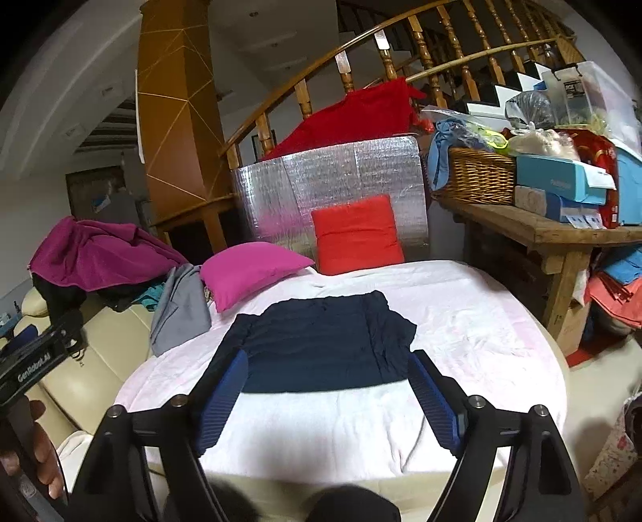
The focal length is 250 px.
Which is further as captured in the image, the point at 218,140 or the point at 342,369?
the point at 218,140

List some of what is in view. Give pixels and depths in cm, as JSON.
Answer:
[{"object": "white bed sheet", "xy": [462, 333], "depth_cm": 54.7}, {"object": "wicker basket", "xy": [480, 177], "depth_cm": 71.5}, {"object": "wooden worktop", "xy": [534, 227], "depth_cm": 44.6}, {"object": "red cushion", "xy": [357, 237], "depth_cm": 115.1}, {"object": "pink pillow", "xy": [249, 269], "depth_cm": 86.6}]

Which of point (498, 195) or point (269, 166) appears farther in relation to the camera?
point (269, 166)

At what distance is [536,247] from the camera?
468 mm

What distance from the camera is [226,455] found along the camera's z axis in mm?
376

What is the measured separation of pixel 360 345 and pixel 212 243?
99.1 centimetres

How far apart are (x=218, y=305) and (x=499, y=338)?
2.821 ft

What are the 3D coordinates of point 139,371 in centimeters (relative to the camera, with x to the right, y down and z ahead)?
(-63.6, 30.5, 63.3)

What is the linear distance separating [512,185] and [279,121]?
4131 mm

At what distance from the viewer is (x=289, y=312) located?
0.68 m

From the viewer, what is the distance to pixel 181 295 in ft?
2.95

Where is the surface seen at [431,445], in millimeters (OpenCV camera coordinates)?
(183, 278, 328)

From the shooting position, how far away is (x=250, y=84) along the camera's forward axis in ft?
10.51

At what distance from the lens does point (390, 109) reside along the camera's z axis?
1008 mm

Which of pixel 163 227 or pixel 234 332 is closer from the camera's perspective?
pixel 234 332

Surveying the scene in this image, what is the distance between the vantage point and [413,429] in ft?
1.19

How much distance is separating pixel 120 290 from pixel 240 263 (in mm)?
504

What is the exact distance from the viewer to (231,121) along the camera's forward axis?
157.75 inches
